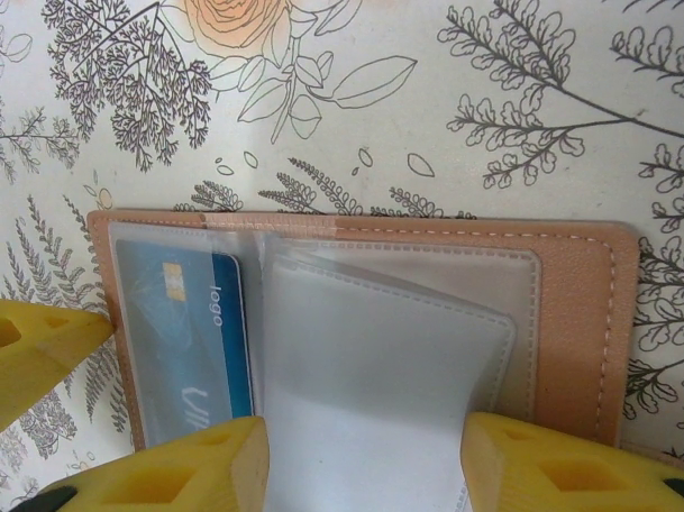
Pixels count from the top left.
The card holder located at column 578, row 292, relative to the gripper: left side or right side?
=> right
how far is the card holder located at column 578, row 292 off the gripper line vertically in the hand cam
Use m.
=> up by 0.035 m
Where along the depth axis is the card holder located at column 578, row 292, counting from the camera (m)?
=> 0.079 m
